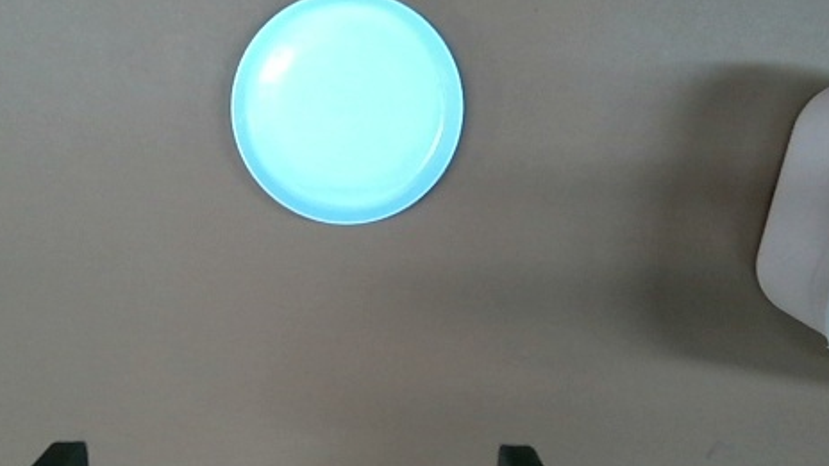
The breadth of the blue plate at (349, 106) is about 19 cm.
The blue plate at (349, 106) has a depth from the camera of 57 cm.
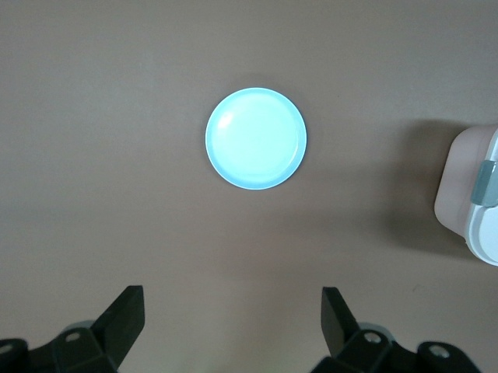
The blue plate at (257, 130) has a depth from the camera of 57 cm.
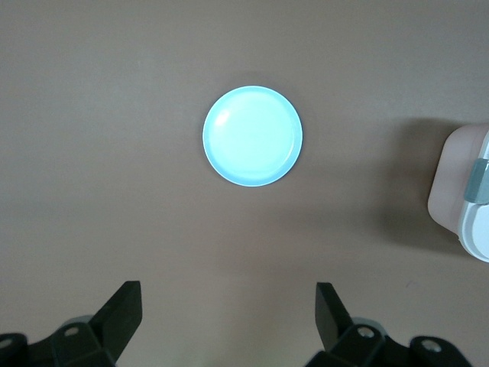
The blue plate at (252, 135) has a depth from the camera of 57 cm.
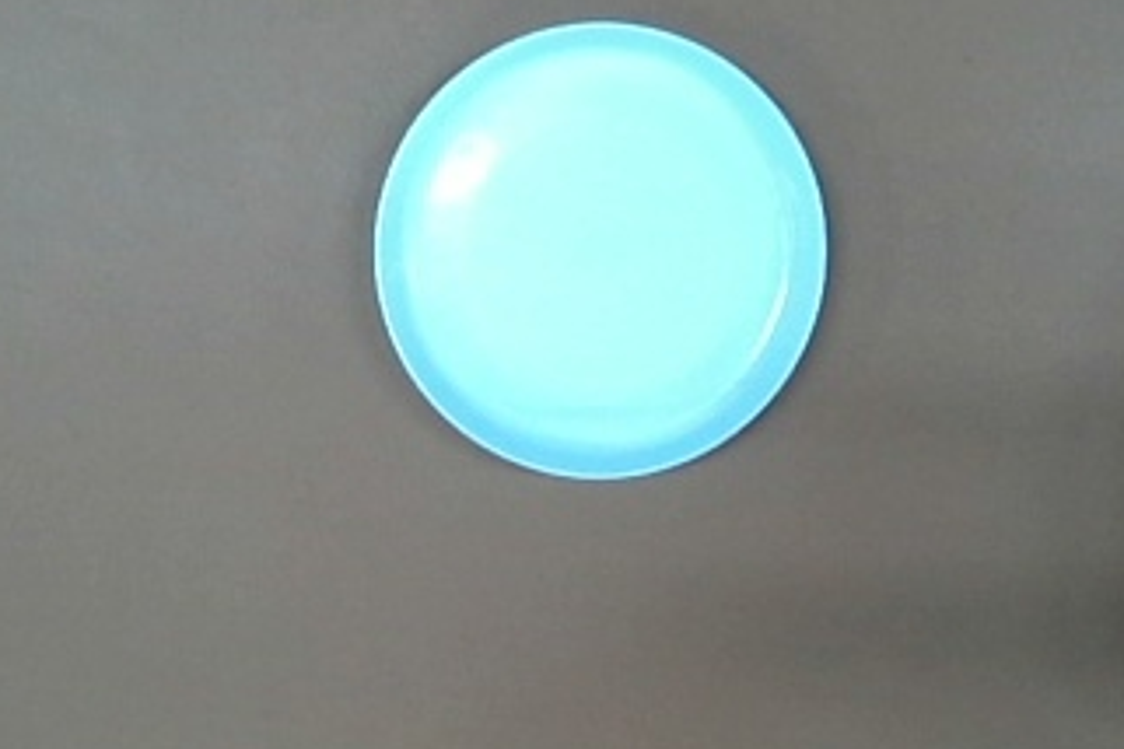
The blue plate at (597, 215) has a depth from the camera of 57 cm.
